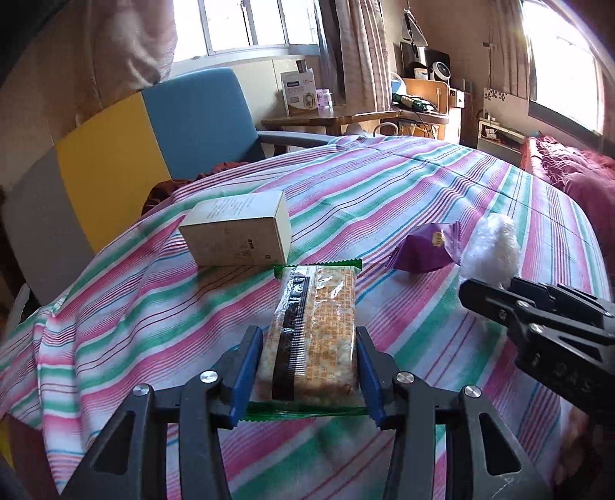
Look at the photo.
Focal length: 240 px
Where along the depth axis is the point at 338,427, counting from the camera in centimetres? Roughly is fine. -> Roughly 11 cm.
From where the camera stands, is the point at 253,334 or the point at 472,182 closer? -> Closer: the point at 253,334
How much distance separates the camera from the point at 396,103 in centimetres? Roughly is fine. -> Looks like 129 cm.
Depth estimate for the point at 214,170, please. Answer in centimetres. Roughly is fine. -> It's about 48 cm away.
